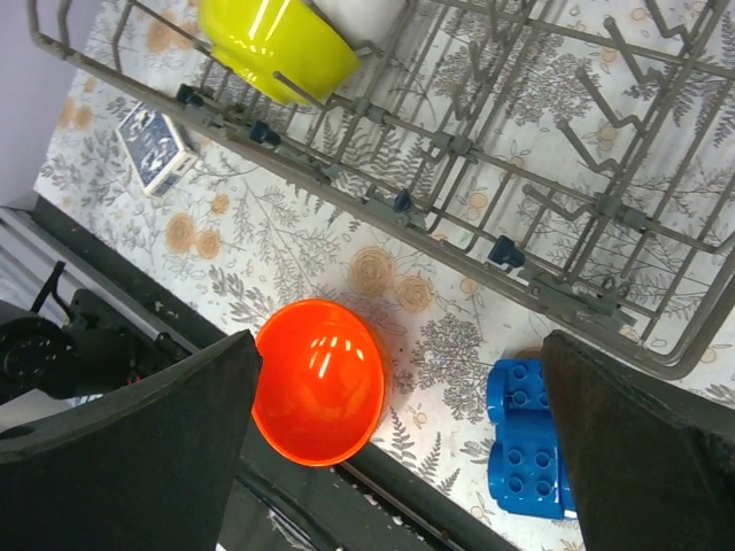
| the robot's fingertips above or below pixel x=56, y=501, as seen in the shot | above |
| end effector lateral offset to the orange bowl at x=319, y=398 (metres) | left: 0.058 |
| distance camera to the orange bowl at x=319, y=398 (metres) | 0.360 |
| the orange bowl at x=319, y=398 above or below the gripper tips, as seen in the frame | below |
